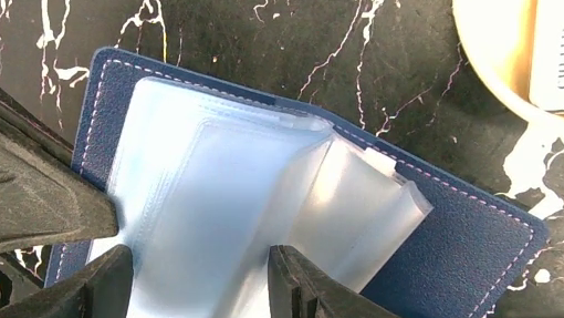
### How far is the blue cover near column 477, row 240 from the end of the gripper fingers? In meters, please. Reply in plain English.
The gap from the gripper tips to the blue cover near column 477, row 240 is around 0.090 meters.

